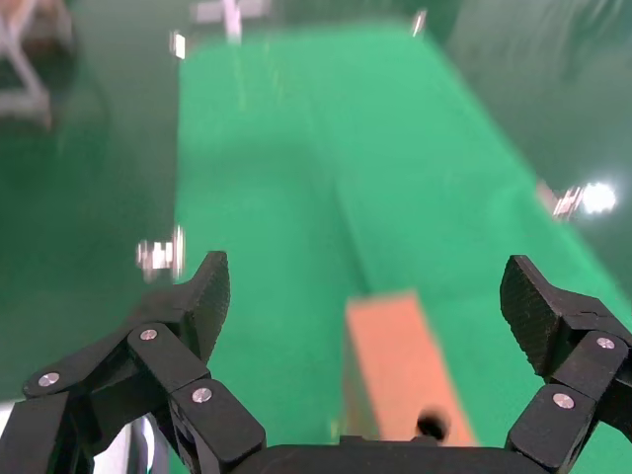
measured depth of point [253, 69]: 106.3 cm.
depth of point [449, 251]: 65.8 cm.
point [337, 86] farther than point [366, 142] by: 13.1 cm.
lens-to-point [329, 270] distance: 66.2 cm.
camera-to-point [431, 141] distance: 83.0 cm.
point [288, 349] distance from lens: 58.6 cm.
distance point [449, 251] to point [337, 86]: 51.0 cm.
